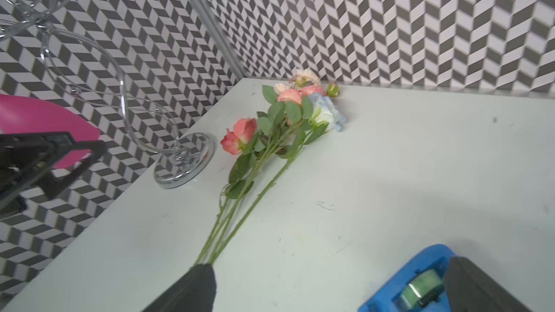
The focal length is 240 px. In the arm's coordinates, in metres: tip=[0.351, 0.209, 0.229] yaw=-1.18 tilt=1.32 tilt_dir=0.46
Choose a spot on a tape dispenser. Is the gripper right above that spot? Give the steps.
Tape dispenser: at (398, 300)
Where the gripper would land: below the image
Offset right in the image ≈ 0.039 m
Offset up in the image ≈ 0.036 m
Image right, in the arm's axes = (cos(yaw), sin(yaw)) = (cos(-1.18), sin(-1.18)) = (0.381, -0.925)
Image up, in the arm's axes = (-sin(yaw), cos(yaw)) = (0.925, 0.381)
Move = offset right · image right + offset up · image up = 0.039 · (0.381, -0.925) + 0.036 · (0.925, 0.381) = (0.048, -0.022) m
New position = tip + move = (0.351, 0.209) + (0.048, -0.022) = (0.399, 0.187) m
Distance to move = √(0.048² + (-0.022)²) = 0.053 m
Lined up (within 0.02 m)? 0.053 ≥ 0.02, so no
